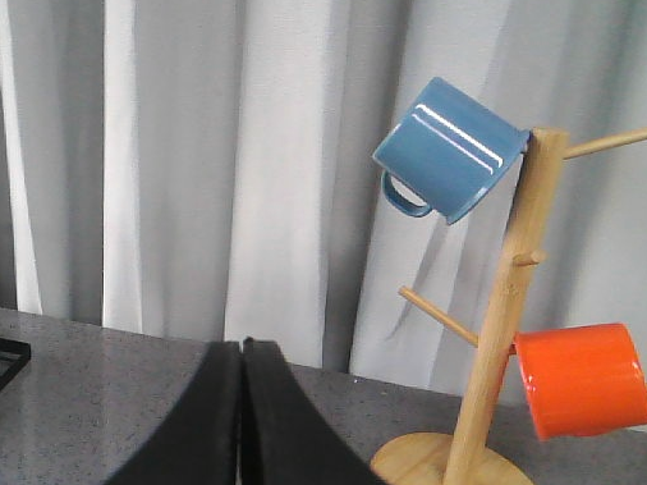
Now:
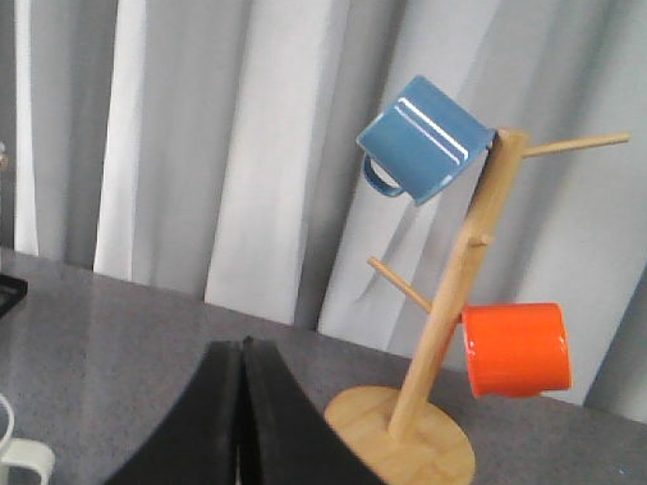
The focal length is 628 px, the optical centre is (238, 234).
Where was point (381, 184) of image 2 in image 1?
[405, 204]
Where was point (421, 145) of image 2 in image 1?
[449, 155]
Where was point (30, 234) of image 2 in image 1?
[32, 292]
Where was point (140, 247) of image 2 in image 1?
[149, 296]
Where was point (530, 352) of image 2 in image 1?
[600, 383]
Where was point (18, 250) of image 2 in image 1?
[21, 310]
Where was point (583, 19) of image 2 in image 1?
[609, 6]
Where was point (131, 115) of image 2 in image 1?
[127, 156]
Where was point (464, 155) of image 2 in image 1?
[498, 162]
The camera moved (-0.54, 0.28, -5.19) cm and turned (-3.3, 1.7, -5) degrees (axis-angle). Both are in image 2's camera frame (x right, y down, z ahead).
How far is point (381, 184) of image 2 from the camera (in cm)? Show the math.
In image 1: (405, 204)
Lens distortion: small
With the camera's turn undone = (405, 204) rotated by (3.3, -1.7, 5) degrees = (389, 182)
Shift in x = 389 - 381 = 8 px, too small to triangulate
Depth by eye ≈ 49.4 cm
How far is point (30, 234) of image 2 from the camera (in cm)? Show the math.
In image 1: (32, 292)
Lens distortion: small
With the camera's turn undone = (32, 292) rotated by (3.3, -1.7, 5) degrees = (9, 237)
Shift in x = 9 - 30 = -21 px
Pixels from centre = 9 - 238 = -229 px
Depth = (focal length * move right - pixels from centre * move ahead) / shift = (628 * (-0.54) - (-229) * (-5.19)) / (-21) = (-339.12 - 1188.51) / (-21) = -1527.63 / (-21) = 72.7 cm
